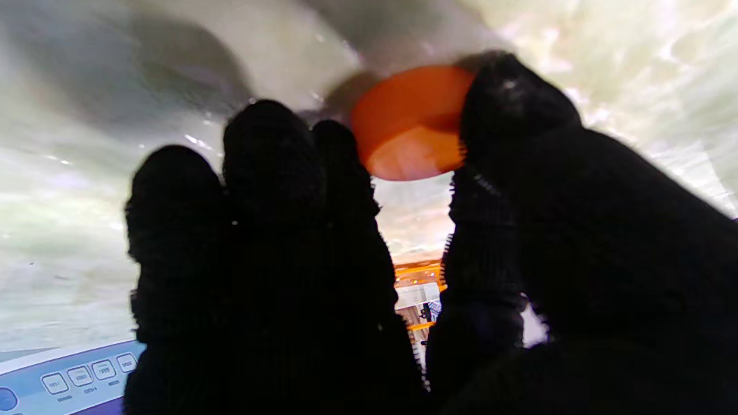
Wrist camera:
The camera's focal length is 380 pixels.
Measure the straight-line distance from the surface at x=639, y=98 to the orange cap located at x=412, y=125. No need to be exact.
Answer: 8 centimeters
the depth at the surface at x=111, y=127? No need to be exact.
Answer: 8 centimeters
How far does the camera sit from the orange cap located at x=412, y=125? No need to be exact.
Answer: 9 centimeters
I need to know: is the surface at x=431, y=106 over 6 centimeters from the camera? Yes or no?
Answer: Yes
